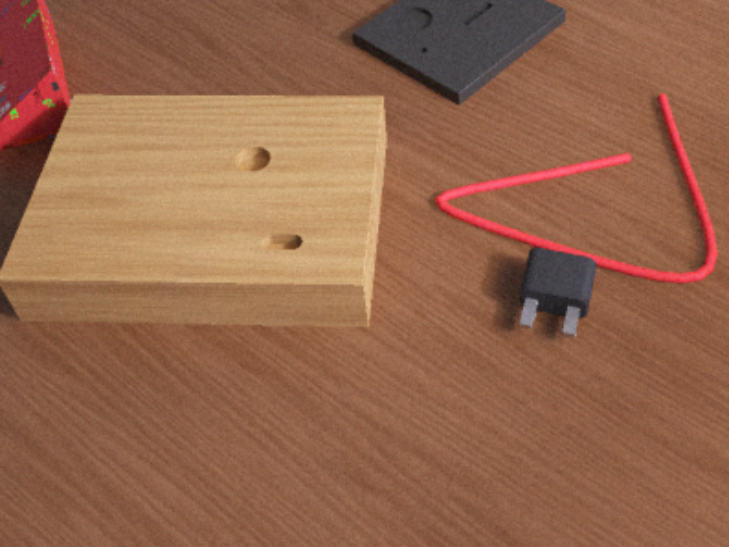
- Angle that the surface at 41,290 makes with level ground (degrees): 90°
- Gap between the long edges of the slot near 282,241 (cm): 1 centimetre
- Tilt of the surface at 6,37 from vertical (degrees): 54°
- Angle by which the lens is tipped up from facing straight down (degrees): 38°
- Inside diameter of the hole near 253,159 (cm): 2 centimetres
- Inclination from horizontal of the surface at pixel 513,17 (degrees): 0°
